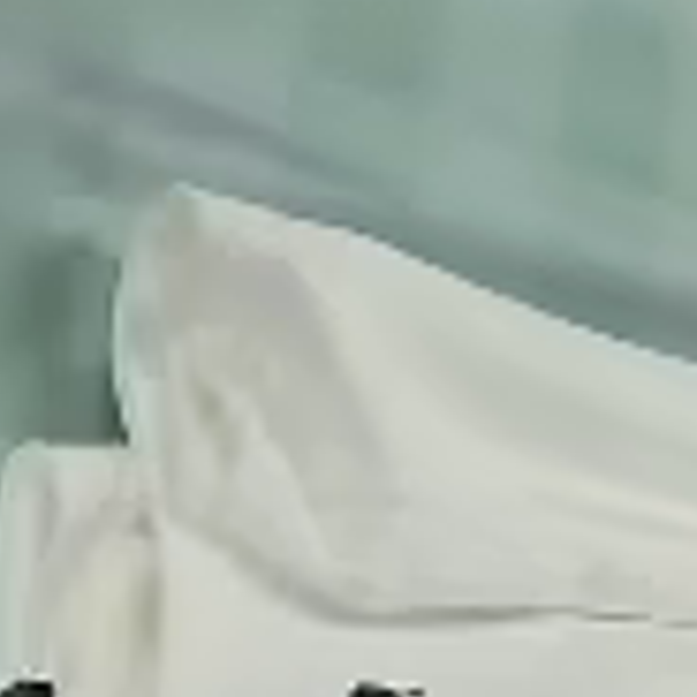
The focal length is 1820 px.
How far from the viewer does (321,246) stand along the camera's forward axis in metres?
0.351

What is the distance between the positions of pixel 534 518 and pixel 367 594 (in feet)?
0.172

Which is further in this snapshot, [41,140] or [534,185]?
[534,185]

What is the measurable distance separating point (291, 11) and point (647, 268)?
0.121 m

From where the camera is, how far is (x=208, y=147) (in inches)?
13.02

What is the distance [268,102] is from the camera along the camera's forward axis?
34.1cm

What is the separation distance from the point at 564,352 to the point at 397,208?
60 millimetres

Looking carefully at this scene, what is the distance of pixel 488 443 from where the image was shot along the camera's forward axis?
38.5 cm

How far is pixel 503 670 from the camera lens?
39.1cm

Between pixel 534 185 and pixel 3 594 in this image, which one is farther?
pixel 534 185

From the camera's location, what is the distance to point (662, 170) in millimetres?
428

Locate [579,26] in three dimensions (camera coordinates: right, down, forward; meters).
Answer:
(0.050, -0.070, 0.405)

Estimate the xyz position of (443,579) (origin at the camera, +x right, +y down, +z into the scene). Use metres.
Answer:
(0.020, 0.048, 0.376)

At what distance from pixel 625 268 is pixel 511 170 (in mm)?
45

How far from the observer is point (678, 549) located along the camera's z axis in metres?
0.433

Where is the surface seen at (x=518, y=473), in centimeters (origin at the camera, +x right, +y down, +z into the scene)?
(3.6, 2.7, 39.3)

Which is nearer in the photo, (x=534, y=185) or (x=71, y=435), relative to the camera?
(x=71, y=435)

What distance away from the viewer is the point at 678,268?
0.433 metres

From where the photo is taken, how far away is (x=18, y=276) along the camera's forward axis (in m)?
0.302

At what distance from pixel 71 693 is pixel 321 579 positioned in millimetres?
62

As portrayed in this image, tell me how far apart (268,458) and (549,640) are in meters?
0.094
